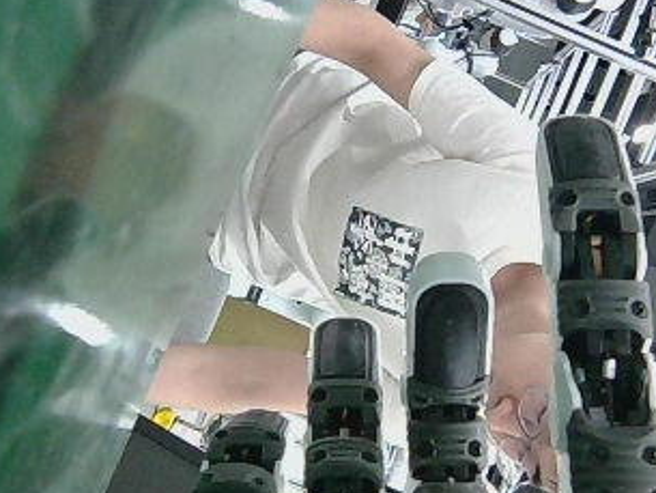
Input: please estimate depth for point <220, 11>
Output: Around 165 millimeters.
Input: Tell me how far into the scene point <115, 259> sits, measured from the camera.
Output: Close to 170 millimeters.
Input: Is point <431, 386> further back in the scene than point <69, 177>? Yes or no?
Output: Yes.
Input: what is distance of point <609, 257> to the camera
Output: About 198 millimeters from the camera.
